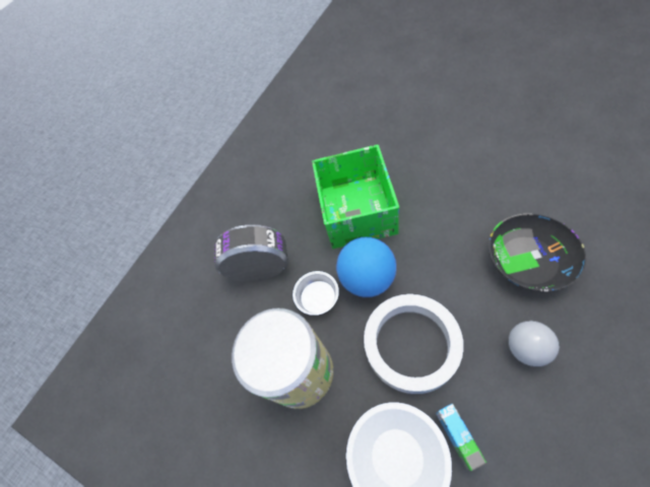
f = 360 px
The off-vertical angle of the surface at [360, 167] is 0 degrees.
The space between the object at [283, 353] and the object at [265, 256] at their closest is 83 millimetres.
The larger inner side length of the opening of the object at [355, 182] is 97 millimetres.
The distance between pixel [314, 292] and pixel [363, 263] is 90 millimetres.
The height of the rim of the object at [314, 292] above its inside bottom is 15 millimetres.
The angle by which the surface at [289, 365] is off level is 0 degrees.
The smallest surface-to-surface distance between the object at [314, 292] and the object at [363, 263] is 8 millimetres.
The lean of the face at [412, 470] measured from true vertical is 90 degrees.
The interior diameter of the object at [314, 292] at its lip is 51 millimetres.
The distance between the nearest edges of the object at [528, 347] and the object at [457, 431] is 80 millimetres.
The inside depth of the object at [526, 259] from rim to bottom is 24 millimetres.
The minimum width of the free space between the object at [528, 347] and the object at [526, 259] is 34 millimetres.
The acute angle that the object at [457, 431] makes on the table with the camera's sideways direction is 67 degrees.
